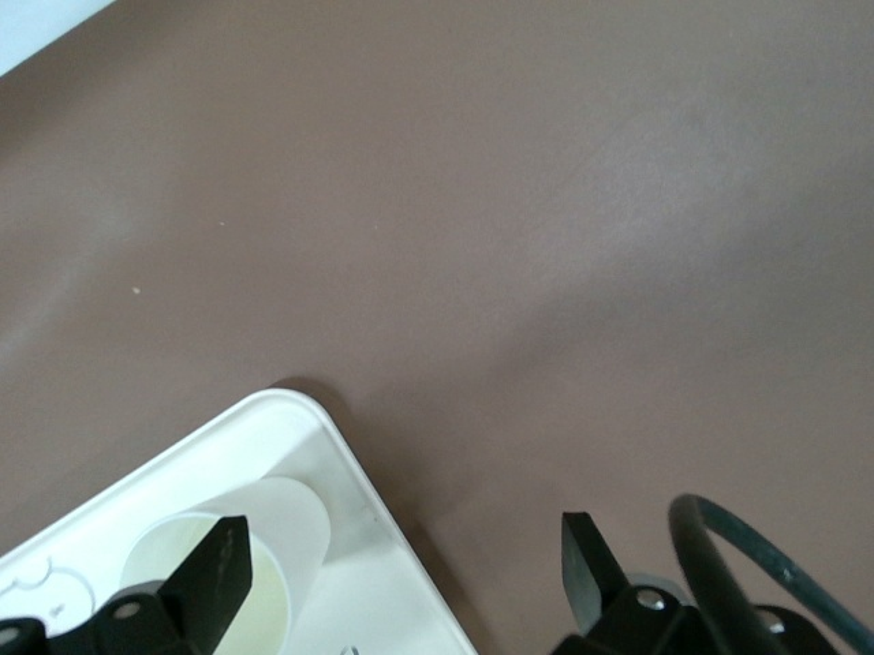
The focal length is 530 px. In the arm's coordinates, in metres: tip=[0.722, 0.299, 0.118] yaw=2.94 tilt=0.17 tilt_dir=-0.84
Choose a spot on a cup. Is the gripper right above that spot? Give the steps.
Cup: at (290, 528)
Where the gripper would land: (449, 437)
Error right in the image ≈ -0.070 m
Error up in the image ≈ -0.035 m
Image right, in the arm's axes = (cos(yaw), sin(yaw)) = (cos(2.94), sin(2.94)) = (-0.980, 0.200)
Image up, in the arm's axes = (-sin(yaw), cos(yaw)) = (-0.200, -0.980)
Move = error right × image right + error up × image up = -0.070 × (-0.980, 0.200) + (-0.035) × (-0.200, -0.980) = (0.076, 0.020) m
Goal = tip + move = (0.722, 0.299) + (0.076, 0.020) = (0.798, 0.319) m
Distance to move = √(0.076² + 0.020²) = 0.079 m
Lined up (within 0.02 m)? 0.079 ≥ 0.02, so no
